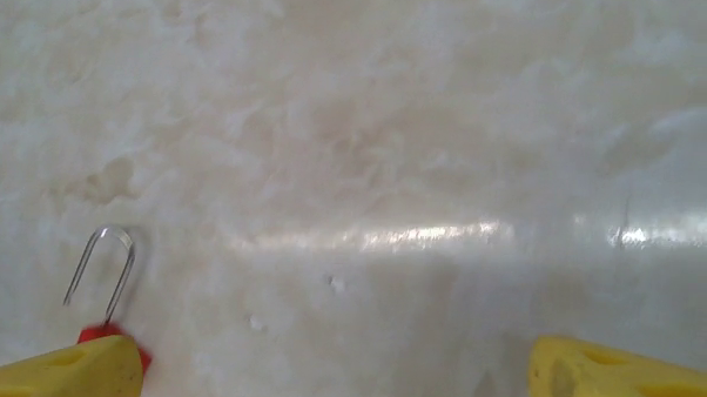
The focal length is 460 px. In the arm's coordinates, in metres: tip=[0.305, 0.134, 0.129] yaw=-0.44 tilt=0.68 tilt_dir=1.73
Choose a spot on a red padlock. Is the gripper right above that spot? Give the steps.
Red padlock: pixel (100, 231)
Going straight down, the gripper lands at: (445, 287)
Error right in the picture ≈ -0.208 m
Error up in the picture ≈ 0.025 m
Picture right, in the arm's axes = (cos(yaw), sin(yaw)) = (cos(-0.44), sin(-0.44)) = (0.905, -0.426)
Picture up, in the arm's axes = (-sin(yaw), cos(yaw)) = (0.426, 0.905)
Move = error right × picture right + error up × picture up = -0.208 × (0.905, -0.426) + 0.025 × (0.426, 0.905) = (-0.178, 0.111) m
New position = tip + move = (0.305, 0.134) + (-0.178, 0.111) = (0.127, 0.245) m
Distance to move = √((-0.178)² + 0.111²) = 0.210 m
Lined up (within 0.02 m)? 0.210 ≥ 0.02, so no
